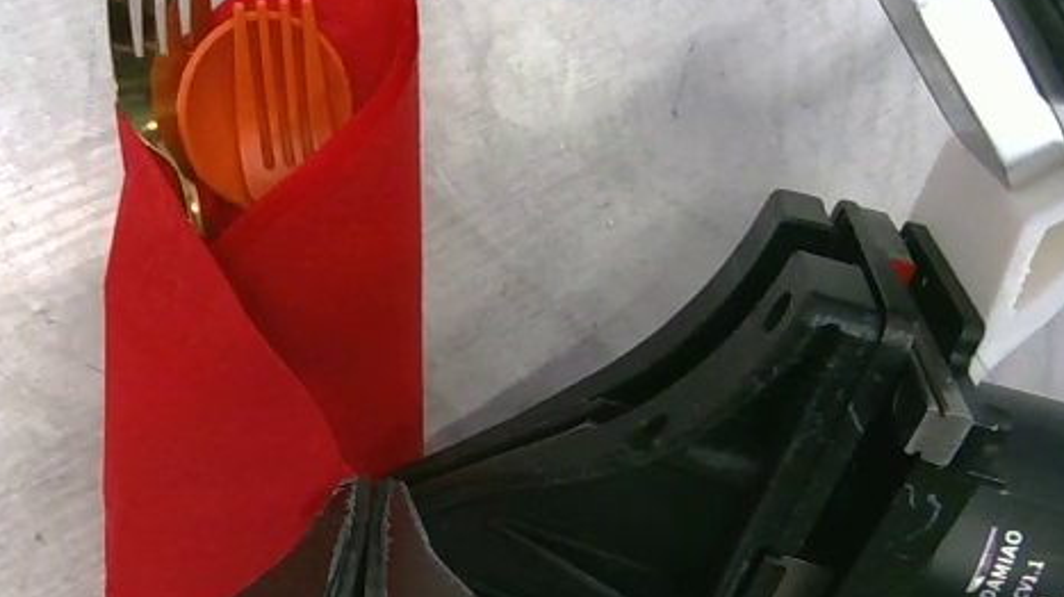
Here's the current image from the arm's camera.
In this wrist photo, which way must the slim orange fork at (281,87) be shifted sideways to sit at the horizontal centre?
right

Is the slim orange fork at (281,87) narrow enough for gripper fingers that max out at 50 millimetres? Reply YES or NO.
YES.

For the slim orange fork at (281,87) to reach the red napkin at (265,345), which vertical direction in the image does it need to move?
down

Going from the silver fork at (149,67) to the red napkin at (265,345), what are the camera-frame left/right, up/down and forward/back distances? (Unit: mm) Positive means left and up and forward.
(-29, -64, -13)

